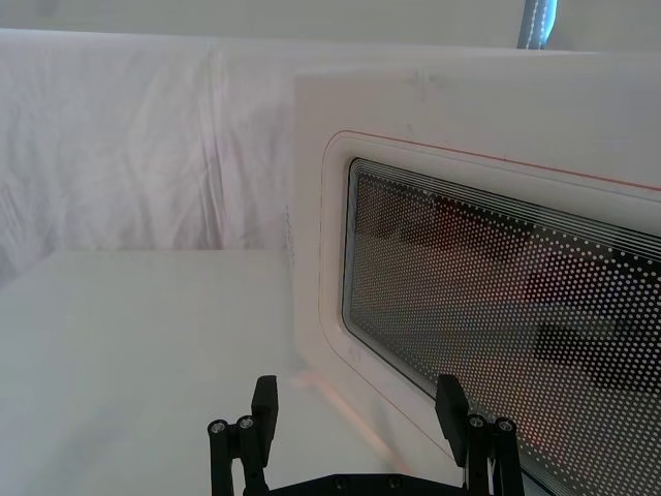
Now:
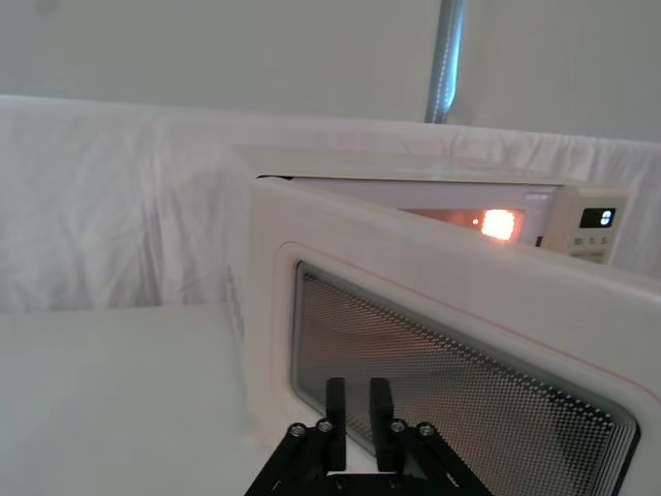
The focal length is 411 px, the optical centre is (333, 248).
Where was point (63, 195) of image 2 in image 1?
[126, 134]
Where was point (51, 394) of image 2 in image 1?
[103, 322]
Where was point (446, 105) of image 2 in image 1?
[543, 36]
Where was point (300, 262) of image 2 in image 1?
[354, 160]
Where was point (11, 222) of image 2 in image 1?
[81, 162]
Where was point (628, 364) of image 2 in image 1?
out of view
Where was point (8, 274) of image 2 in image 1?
[80, 214]
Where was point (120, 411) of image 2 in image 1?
[165, 343]
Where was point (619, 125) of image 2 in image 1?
out of view
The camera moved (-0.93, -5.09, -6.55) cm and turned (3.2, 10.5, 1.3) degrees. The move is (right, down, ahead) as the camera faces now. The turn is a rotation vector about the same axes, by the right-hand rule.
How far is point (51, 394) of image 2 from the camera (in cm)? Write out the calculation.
Match in image 1: (103, 322)
Lens distortion: small
Corrected for the turn = (103, 322) rotated by (-3.2, -10.5, -1.3) degrees = (-10, 365)
Disparity in x = -10 - 51 = -61 px
Pixels from centre = -10 - 333 = -343 px
Depth = (focal length * move right - pixels from centre * move ahead) / disparity = (411 * (-0.93) - (-343) * (-6.55)) / (-61) = (-382.23 - 2246.65) / (-61) = -2628.88 / (-61) = 43.1 cm
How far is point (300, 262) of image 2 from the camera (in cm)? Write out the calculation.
Match in image 1: (354, 160)
Lens distortion: small
Corrected for the turn = (354, 160) rotated by (-3.2, -10.5, -1.3) degrees = (277, 184)
Disparity in y = 184 - 262 = -78 px
Pixels from centre = 184 - 248 = -64 px
Depth = (focal length * move down - pixels from centre * move ahead) / disparity = (411 * (-5.09) - (-64) * (-6.55)) / (-78) = (-2091.99 - 419.2) / (-78) = -2511.19 / (-78) = 32.2 cm
